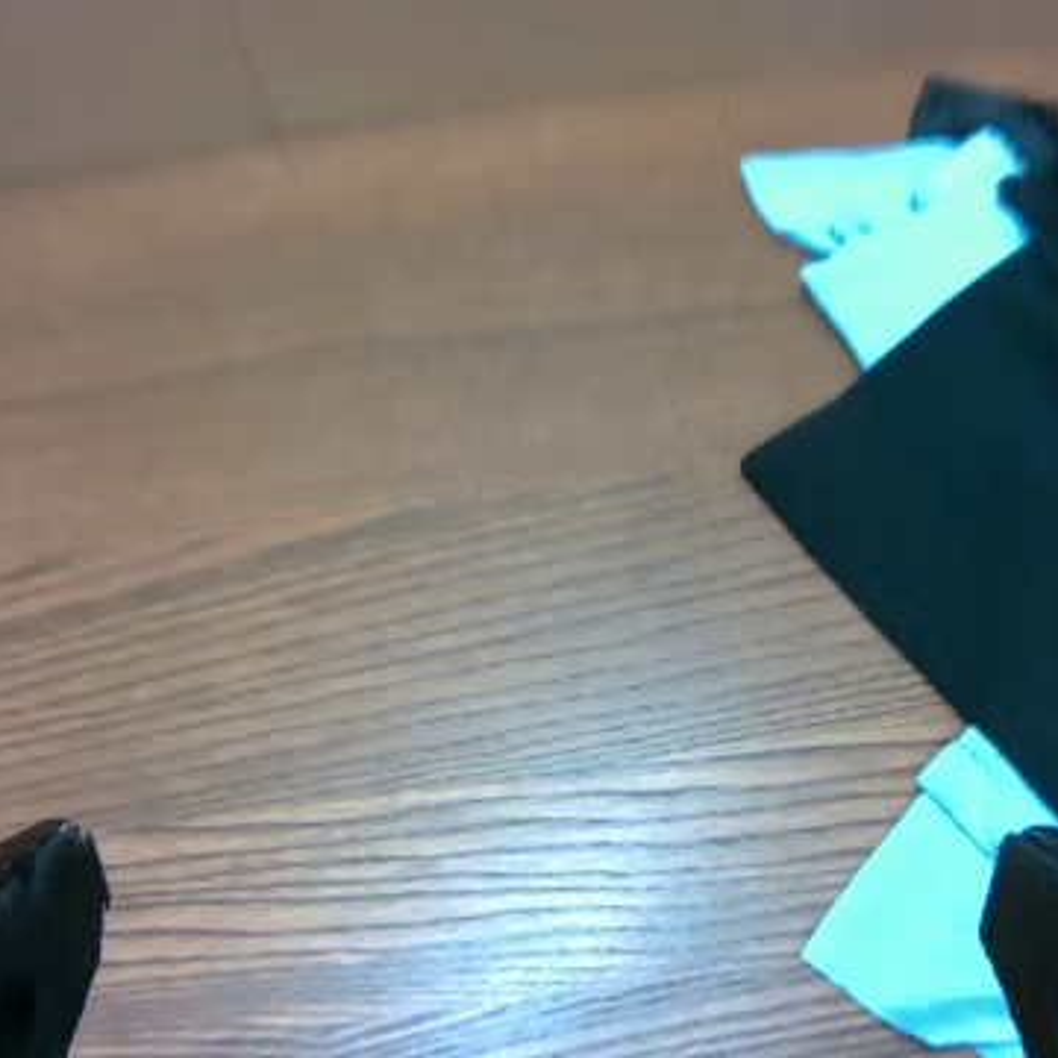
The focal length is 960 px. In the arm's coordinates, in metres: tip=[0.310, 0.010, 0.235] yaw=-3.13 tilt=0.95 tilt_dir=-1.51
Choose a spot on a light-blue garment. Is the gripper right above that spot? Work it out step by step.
Light-blue garment: at (900, 221)
Spot straight below the gripper: (598, 1013)
Error right in the picture ≈ 0.150 m
Error up in the picture ≈ 0.329 m
Picture right, in the arm's axes = (cos(yaw), sin(yaw)) = (cos(-3.13), sin(-3.13)) = (-1.000, -0.012)
Picture up, in the arm's axes = (-sin(yaw), cos(yaw)) = (0.012, -1.000)
Move = error right × picture right + error up × picture up = 0.150 × (-1.000, -0.012) + 0.329 × (0.012, -1.000) = (-0.146, -0.331) m
New position = tip + move = (0.310, 0.010) + (-0.146, -0.331) = (0.164, -0.321) m
Length of the move = √((-0.146)² + (-0.331)²) = 0.362 m
Lined up (within 0.02 m)? 0.362 ≥ 0.02, so no
